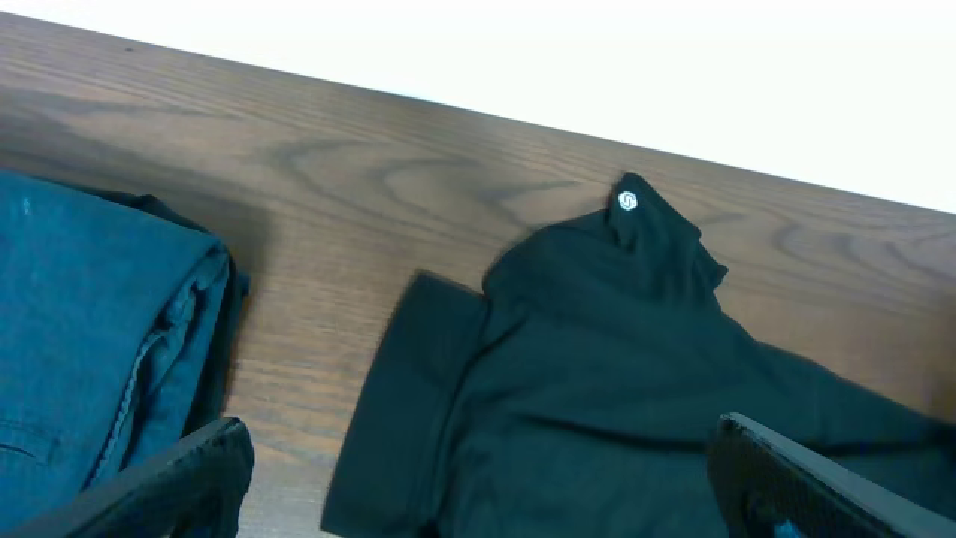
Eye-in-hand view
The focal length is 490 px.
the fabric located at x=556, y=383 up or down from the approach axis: down
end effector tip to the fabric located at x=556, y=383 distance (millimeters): 341
